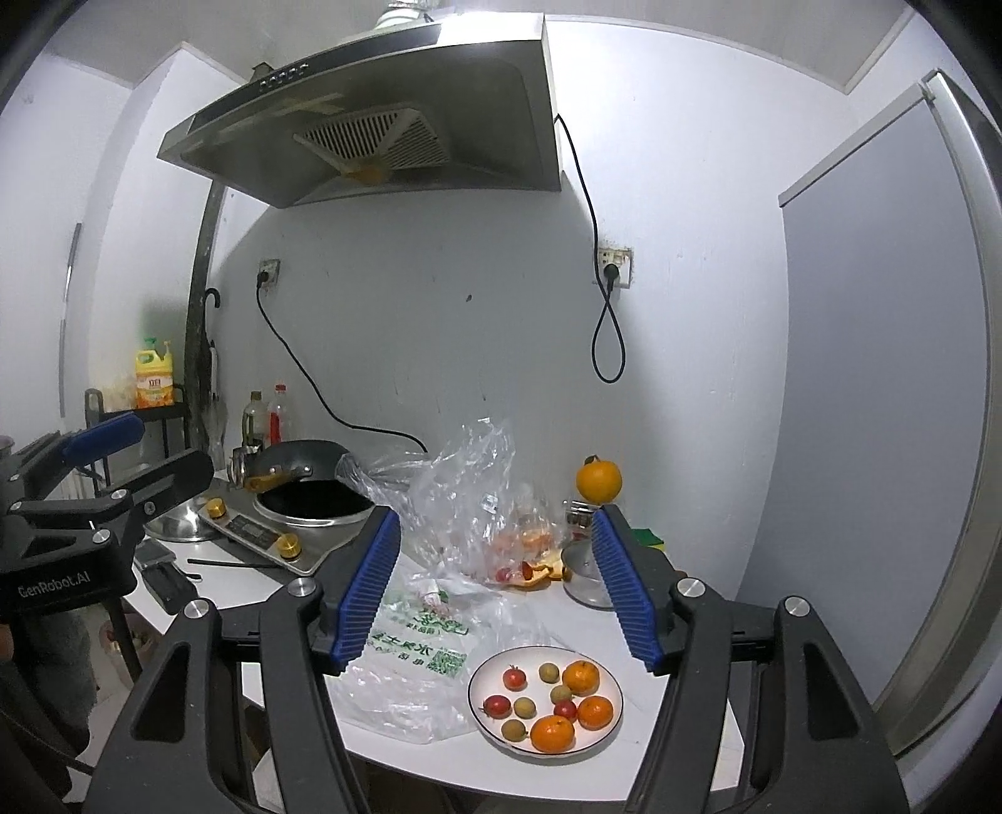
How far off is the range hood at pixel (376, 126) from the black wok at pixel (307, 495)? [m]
0.769 m.
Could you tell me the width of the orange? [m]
0.099 m.
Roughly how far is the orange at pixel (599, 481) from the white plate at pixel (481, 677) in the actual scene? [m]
0.465 m.
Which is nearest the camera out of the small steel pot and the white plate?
The white plate.
